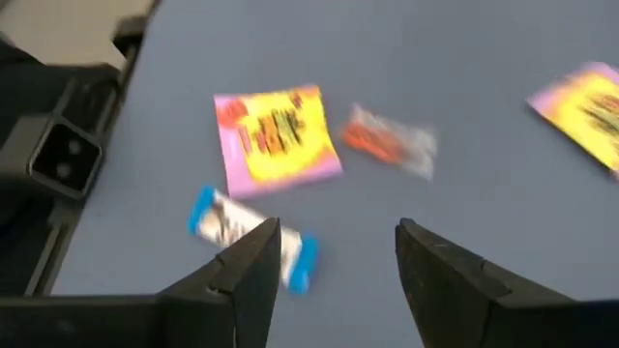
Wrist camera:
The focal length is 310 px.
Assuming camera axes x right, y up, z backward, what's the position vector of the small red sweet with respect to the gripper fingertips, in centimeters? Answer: (4.7, 4.3, -12.1)
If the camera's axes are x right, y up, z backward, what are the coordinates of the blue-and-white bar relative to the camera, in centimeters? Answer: (-5.3, -2.9, -20.0)
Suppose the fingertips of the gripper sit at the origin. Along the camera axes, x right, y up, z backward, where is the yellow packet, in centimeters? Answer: (-3.5, 4.6, -11.8)
